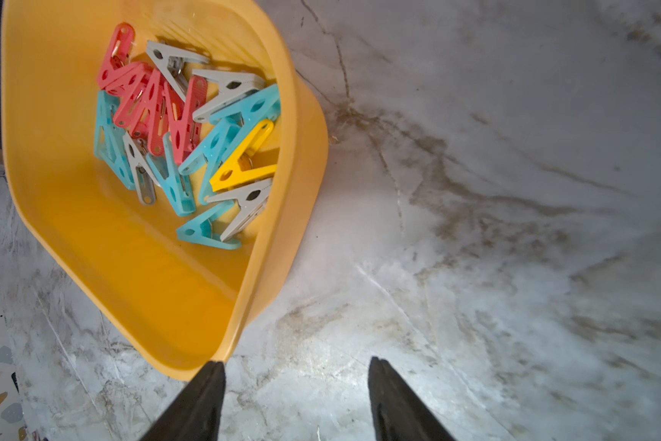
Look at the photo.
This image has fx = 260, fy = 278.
[request] For the teal clothespin at [109, 149] to end up at the grey clothespin at [251, 196], does it shift right or left?
[reply] right
[request] To get to the yellow clothespin at [235, 172], must the teal clothespin at [109, 149] move right or left in the picture?
[reply] right
